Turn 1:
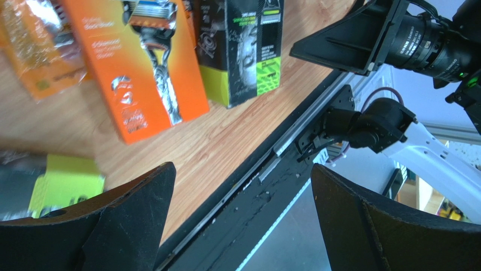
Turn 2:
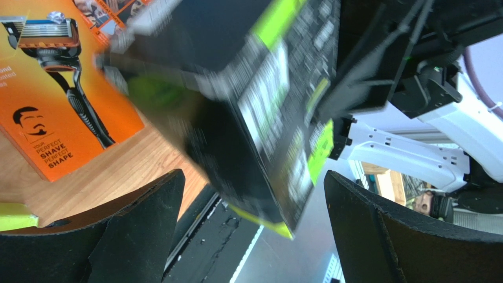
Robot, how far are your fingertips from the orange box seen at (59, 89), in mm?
198 mm
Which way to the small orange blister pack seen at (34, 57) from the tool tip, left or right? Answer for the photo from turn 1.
Left
